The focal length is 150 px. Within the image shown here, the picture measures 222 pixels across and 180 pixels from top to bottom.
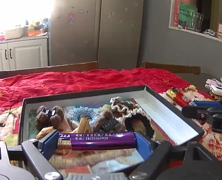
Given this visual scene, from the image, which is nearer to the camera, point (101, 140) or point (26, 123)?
point (101, 140)

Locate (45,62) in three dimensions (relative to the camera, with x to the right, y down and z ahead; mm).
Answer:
(-725, -318, 1550)

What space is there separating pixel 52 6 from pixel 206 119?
130.2 centimetres

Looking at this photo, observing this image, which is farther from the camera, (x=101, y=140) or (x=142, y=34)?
(x=142, y=34)

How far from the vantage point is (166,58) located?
4.375 feet

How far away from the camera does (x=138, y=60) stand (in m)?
1.700

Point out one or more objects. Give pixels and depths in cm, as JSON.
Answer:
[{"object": "purple lighter", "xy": [100, 141], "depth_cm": 13.7}, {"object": "shallow dark box", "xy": [86, 94], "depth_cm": 34.7}]

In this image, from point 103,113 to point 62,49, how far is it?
1150 mm

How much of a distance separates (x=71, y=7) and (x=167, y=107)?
1.176m

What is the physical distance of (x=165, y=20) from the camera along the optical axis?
4.106ft

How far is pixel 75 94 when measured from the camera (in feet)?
1.101

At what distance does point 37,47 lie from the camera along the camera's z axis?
1448 mm

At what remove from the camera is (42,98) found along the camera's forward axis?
11.96 inches

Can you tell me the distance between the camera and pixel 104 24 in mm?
1306

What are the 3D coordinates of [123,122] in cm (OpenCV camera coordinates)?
(2.4, 6.2, 28.3)

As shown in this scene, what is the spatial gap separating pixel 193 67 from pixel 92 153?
935 millimetres

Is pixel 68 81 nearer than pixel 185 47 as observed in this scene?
Yes

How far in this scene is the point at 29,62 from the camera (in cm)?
147.7
